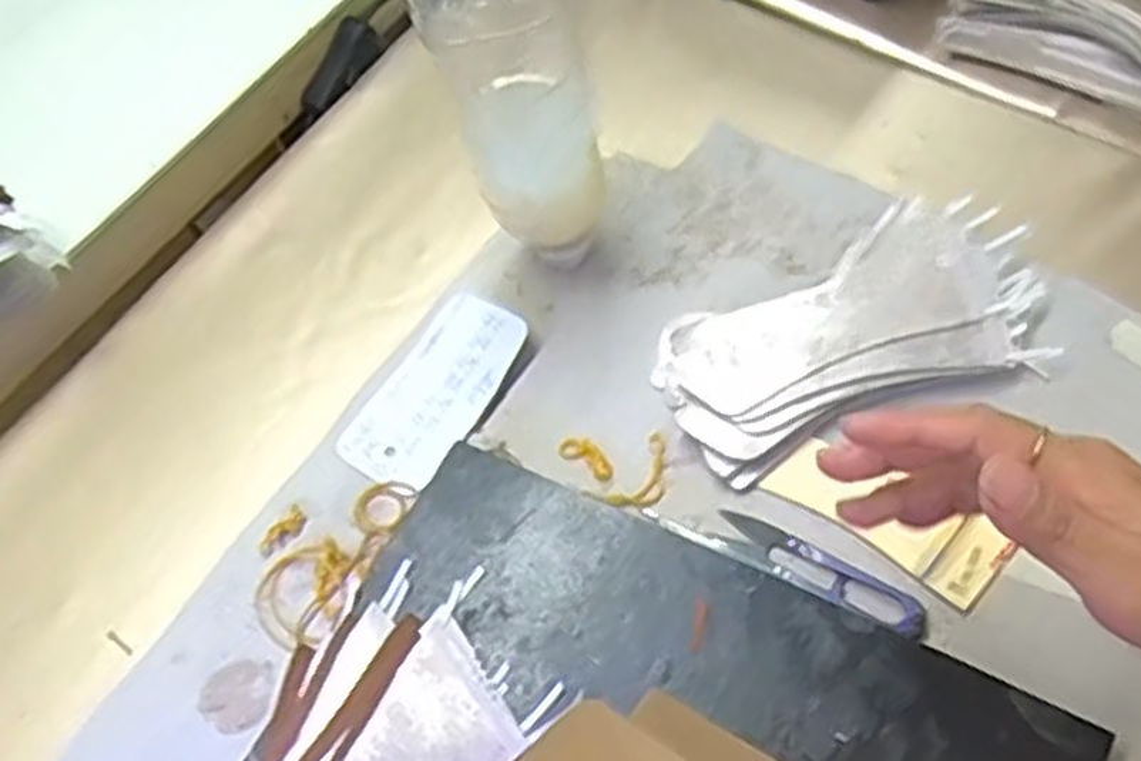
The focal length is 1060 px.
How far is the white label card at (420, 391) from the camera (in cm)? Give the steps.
Opposite edges: (504, 308), (368, 477)
Actual span ≈ 10.6 cm
Span in the image = √((504 − 368)² + (477 − 308)²) = 217 px
Depth = focal length × actual span / span in the image = 1060 × 10.6 / 217 = 51.8 cm
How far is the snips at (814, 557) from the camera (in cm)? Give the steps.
Opposite edges: (720, 515), (926, 618)
Actual span ≈ 10.3 cm
Span in the image = √((926 − 720)² + (618 − 515)²) = 230 px
Depth = focal length × actual span / span in the image = 1060 × 10.3 / 230 = 47.5 cm
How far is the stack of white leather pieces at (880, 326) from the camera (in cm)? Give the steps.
Opposite edges: (656, 388), (1024, 231)
Actual span ≈ 19.6 cm
Span in the image = √((1024 − 656)² + (388 − 231)²) = 400 px
Depth = focal length × actual span / span in the image = 1060 × 19.6 / 400 = 51.9 cm
